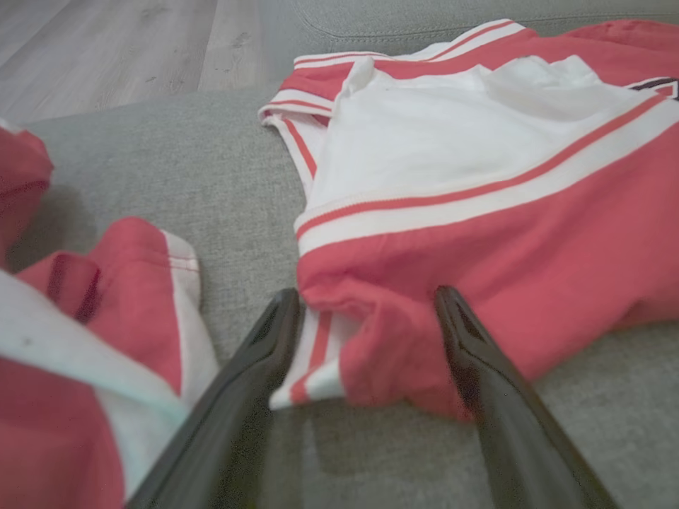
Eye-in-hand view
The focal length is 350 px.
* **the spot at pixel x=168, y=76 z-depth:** 1069 millimetres.
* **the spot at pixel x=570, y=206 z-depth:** 101 millimetres.
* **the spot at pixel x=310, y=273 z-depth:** 98 millimetres.
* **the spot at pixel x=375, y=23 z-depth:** 366 millimetres.
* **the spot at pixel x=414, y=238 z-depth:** 99 millimetres.
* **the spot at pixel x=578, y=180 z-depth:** 106 millimetres.
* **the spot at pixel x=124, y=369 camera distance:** 66 millimetres.
